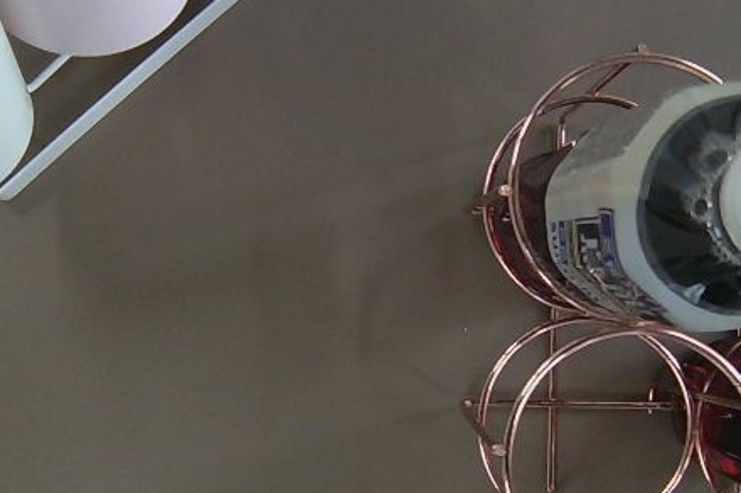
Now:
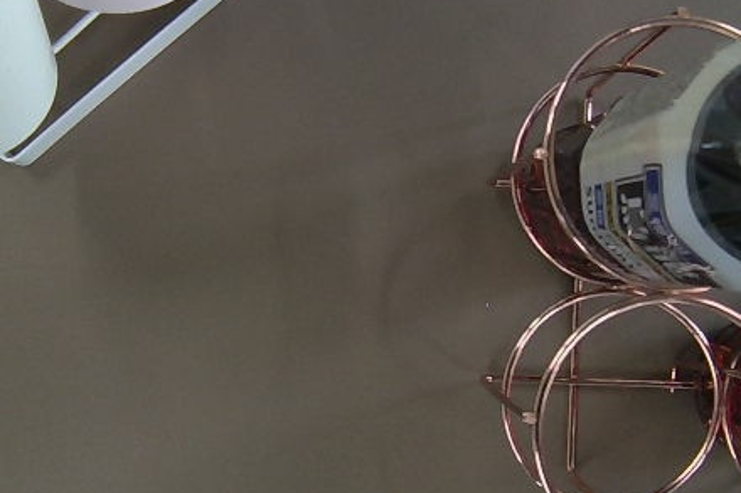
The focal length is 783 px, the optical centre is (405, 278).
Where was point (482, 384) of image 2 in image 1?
[460, 409]
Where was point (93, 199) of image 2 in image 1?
[74, 232]
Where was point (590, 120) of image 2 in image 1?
[563, 147]
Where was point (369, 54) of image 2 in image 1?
[345, 85]
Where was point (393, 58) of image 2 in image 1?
[368, 88]
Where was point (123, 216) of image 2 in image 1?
[104, 248]
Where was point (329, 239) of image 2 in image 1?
[308, 268]
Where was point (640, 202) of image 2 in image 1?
[597, 244]
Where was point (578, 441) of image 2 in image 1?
[557, 463]
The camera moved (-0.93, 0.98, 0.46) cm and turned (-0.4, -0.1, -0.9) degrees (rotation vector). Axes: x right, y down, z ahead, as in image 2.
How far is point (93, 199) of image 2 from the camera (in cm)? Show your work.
Match in image 1: (74, 232)
Lens distortion: small
Corrected for the turn = (74, 232) rotated by (0.4, 0.1, 0.9) degrees = (76, 221)
Disparity in y = 221 − 199 = 22 px
Pixels from centre = 221 − 278 = -57 px
Depth = (focal length × move down − pixels from centre × move ahead) ÷ disparity = (783 × 0.98 − (-57) × 0.46) ÷ 22 = (767.34 − (-26.22)) ÷ 22 = 793.56 ÷ 22 = 36.1 cm
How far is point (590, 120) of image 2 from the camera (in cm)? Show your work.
Match in image 1: (563, 147)
Lens distortion: small
Corrected for the turn = (563, 147) rotated by (0.4, 0.1, 0.9) degrees = (567, 144)
Disparity in y = 144 − 120 = 24 px
Pixels from centre = 144 − 278 = -134 px
Depth = (focal length × move down − pixels from centre × move ahead) ÷ disparity = (783 × 0.98 − (-134) × 0.46) ÷ 24 = (767.34 − (-61.64)) ÷ 24 = 828.98 ÷ 24 = 34.5 cm
